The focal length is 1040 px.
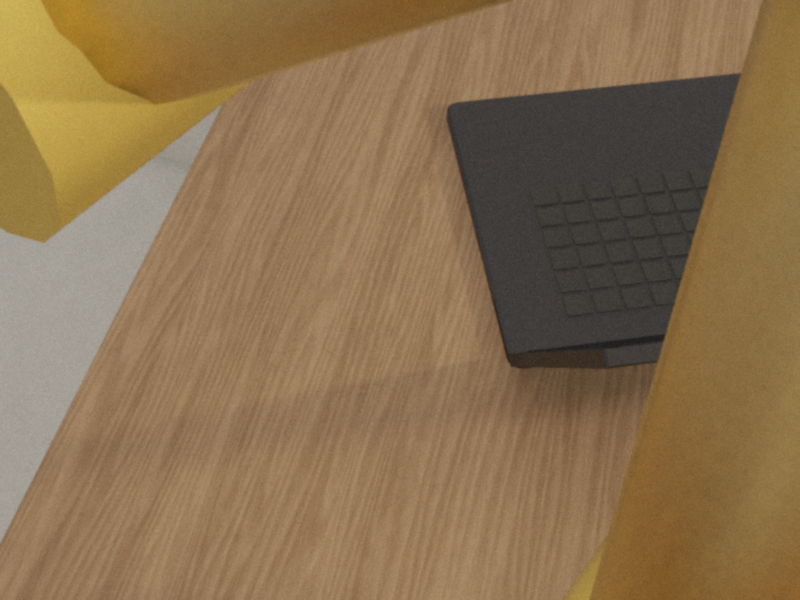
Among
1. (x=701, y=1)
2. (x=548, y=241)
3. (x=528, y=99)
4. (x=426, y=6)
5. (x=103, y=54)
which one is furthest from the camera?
(x=701, y=1)

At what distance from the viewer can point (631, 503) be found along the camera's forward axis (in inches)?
11.38

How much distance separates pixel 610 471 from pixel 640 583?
311 millimetres

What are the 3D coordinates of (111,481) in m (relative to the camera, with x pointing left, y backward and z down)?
(0.166, -0.598, 0.104)

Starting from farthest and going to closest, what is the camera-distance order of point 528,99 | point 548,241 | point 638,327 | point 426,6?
point 528,99
point 548,241
point 638,327
point 426,6

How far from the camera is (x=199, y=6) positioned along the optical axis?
8.63 inches

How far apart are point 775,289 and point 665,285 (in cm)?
49.2

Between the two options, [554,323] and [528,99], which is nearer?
[554,323]

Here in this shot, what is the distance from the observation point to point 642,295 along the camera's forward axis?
0.66 m

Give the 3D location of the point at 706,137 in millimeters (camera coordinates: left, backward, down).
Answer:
(-221, -752, -117)

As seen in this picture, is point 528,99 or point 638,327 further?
point 528,99

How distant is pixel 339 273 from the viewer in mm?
692

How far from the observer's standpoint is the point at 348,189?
0.74 m

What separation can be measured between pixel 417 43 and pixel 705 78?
0.740ft

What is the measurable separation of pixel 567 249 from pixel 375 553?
0.24 meters

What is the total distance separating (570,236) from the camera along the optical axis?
69.4 cm

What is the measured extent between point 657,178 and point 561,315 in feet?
0.46

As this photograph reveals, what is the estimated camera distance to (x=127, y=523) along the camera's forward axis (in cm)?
58.2

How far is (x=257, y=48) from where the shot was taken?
0.754ft

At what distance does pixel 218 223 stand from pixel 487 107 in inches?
8.53

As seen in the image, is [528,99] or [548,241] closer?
[548,241]

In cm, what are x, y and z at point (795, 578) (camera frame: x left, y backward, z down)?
(-9.1, -24.1, 6.4)

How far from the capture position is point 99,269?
150.9 centimetres
